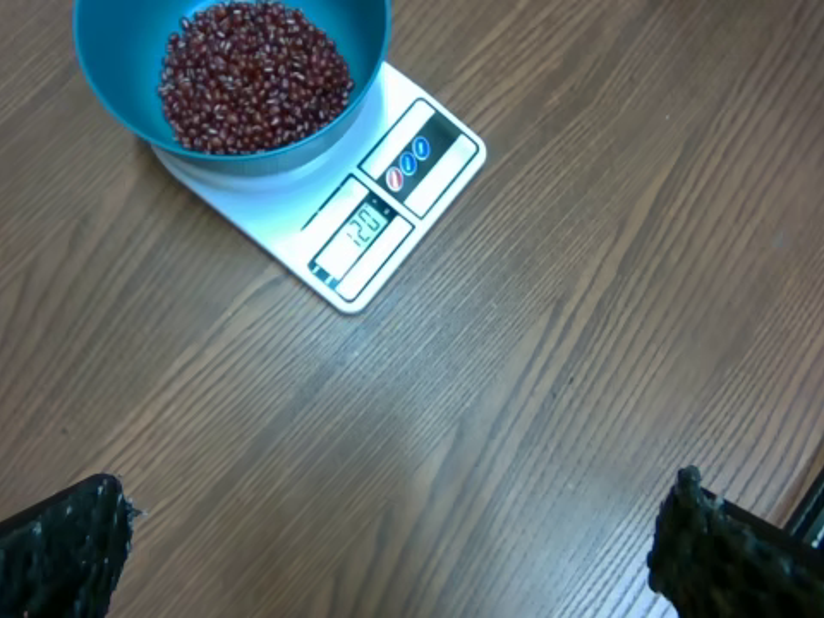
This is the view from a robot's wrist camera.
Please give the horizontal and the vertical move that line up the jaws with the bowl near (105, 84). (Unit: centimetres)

left by 15.6 / up by 5.1

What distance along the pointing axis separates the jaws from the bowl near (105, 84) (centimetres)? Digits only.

24.5

